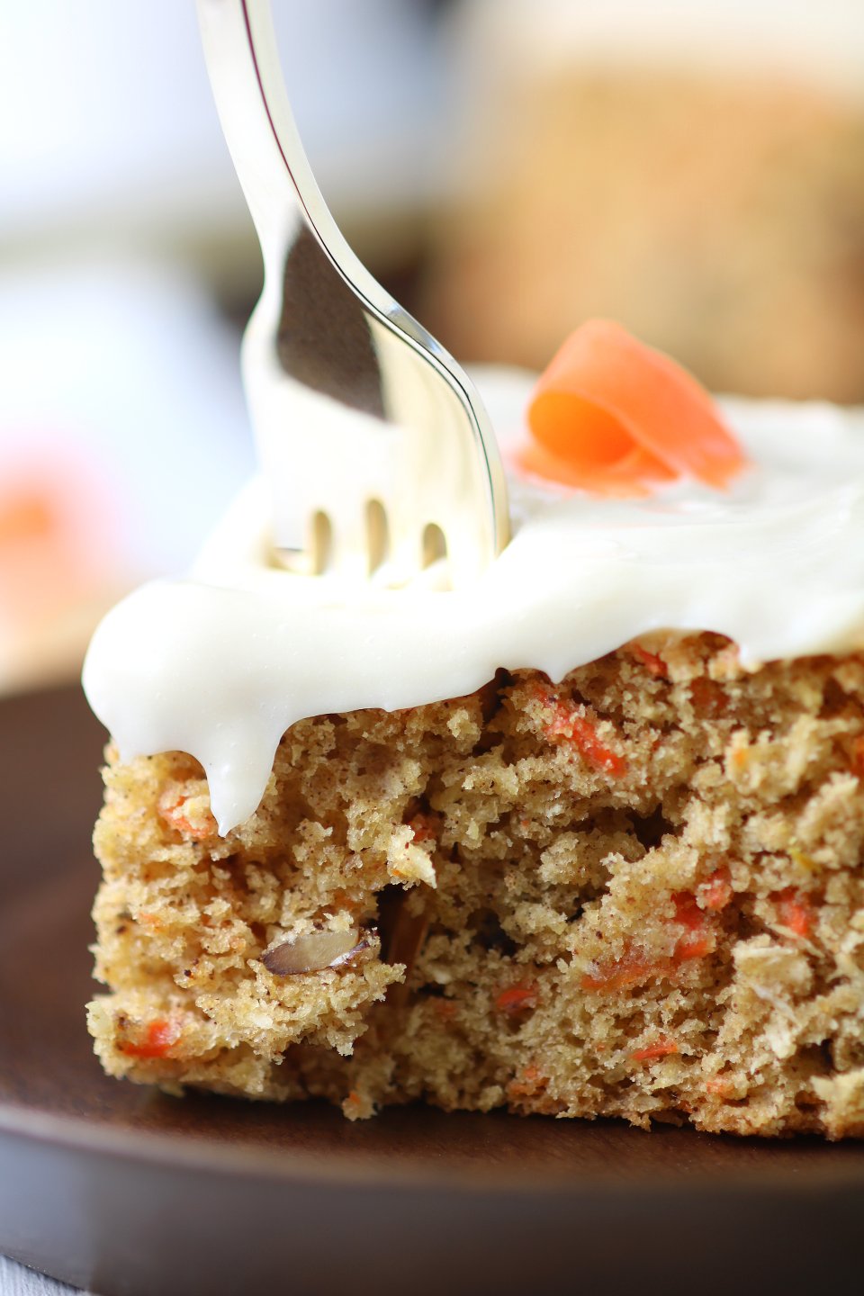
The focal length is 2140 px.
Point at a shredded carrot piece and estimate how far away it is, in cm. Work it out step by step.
Pixel: (625, 418)
Edge pixels: (536, 391), (743, 458)
Span in pixels = sqrt((743 - 536)**2 + (458 - 391)**2) = 218 px
True span ~ 2.2 cm
Distance from the camera = focal length * true span / span in pixels = 2140 * 2.2 / 218 = 21.6 cm
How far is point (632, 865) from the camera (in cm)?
18.8
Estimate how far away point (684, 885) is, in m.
0.187
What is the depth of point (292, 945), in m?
0.191
